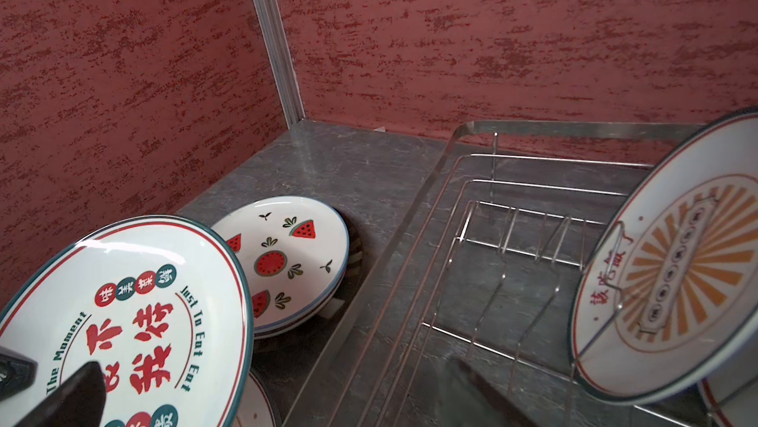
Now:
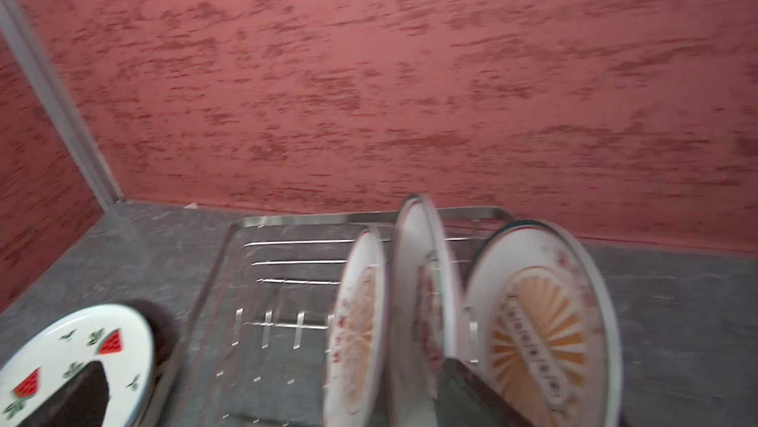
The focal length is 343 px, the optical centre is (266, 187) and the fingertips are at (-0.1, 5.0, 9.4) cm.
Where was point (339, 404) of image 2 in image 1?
[615, 339]
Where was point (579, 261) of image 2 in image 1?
out of view
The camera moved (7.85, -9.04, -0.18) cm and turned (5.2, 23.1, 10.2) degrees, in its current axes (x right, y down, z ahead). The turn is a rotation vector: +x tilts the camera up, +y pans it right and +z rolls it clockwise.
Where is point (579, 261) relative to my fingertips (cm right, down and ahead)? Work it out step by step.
Match in image 1: out of view, so can't triangulate
Depth by eye ≈ 21.4 cm
Right of the camera ≈ 19.6 cm
Down from the camera ≈ 4.3 cm
From the fingertips = (right, down, depth) − fingertips = (19.6, 4.3, 21.4) − (-0.1, 5.0, 9.4) = (19.7, -0.7, 12.0) cm
Between the fingers? no
